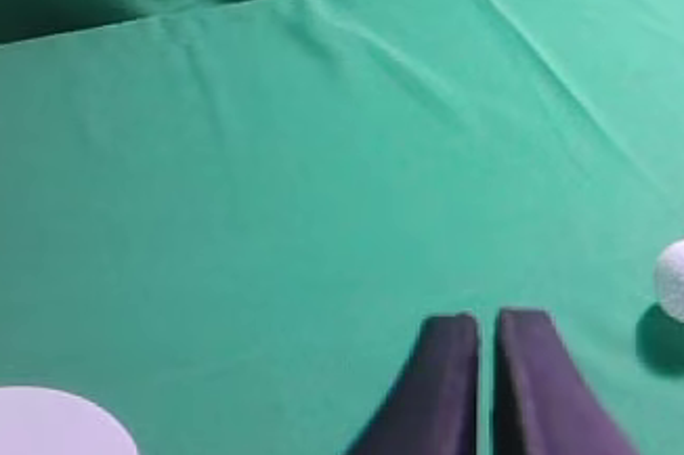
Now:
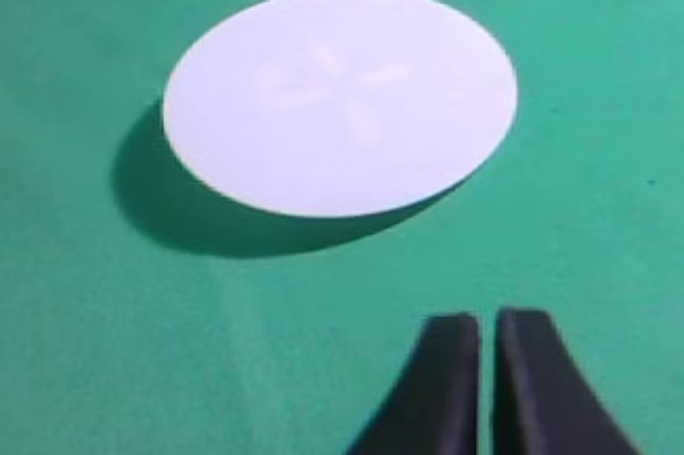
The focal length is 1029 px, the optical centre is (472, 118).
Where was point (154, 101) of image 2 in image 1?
out of view
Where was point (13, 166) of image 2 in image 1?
out of view
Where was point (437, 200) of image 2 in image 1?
out of view
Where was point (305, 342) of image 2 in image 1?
out of view
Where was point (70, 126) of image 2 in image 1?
out of view
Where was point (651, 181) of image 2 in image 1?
out of view
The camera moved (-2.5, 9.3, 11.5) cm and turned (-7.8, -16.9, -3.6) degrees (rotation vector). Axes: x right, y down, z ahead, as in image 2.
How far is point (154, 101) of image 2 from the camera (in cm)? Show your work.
Match in image 1: out of view, so can't triangulate
Estimated depth: about 37.1 cm
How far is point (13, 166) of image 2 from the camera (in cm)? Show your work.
Match in image 1: out of view, so can't triangulate
Estimated depth: about 35.1 cm
